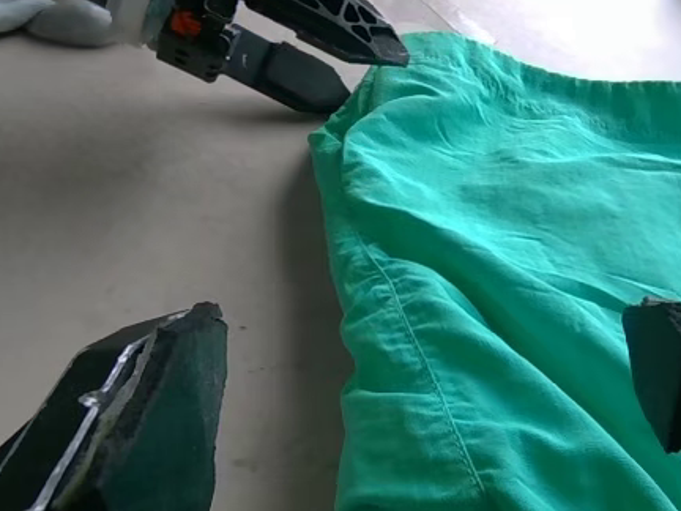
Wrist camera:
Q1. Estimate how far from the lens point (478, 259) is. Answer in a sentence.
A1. From where the picture was taken, point (478, 259) is about 8.3 in away.

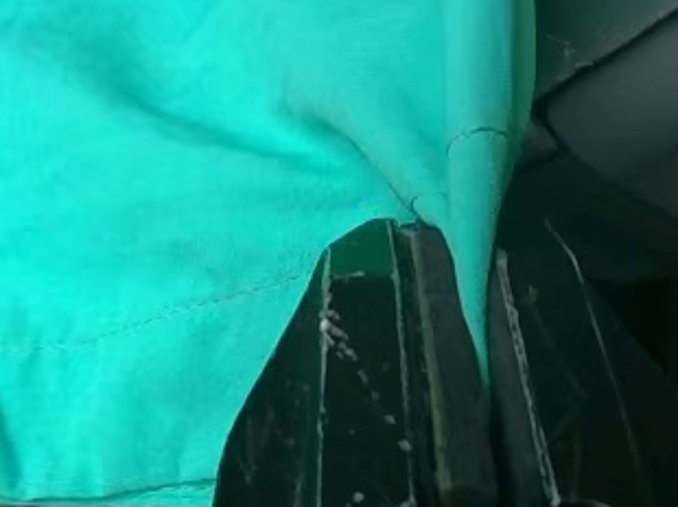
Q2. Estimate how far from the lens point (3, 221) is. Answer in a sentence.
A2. From where the picture was taken, point (3, 221) is about 4.8 in away.

